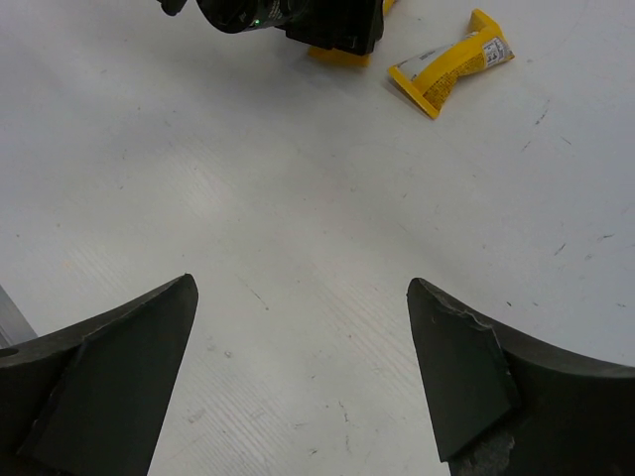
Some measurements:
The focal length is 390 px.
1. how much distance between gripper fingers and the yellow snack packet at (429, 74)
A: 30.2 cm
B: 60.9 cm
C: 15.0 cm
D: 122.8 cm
A: 30.2 cm
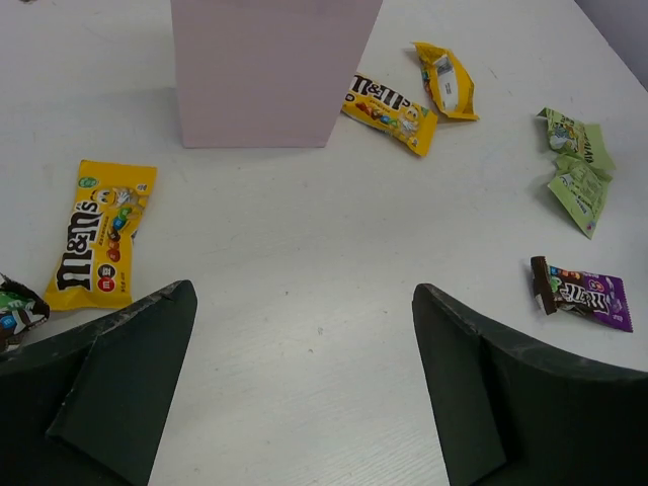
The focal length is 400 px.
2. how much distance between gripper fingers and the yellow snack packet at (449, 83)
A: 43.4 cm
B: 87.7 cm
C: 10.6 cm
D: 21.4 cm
A: 43.4 cm
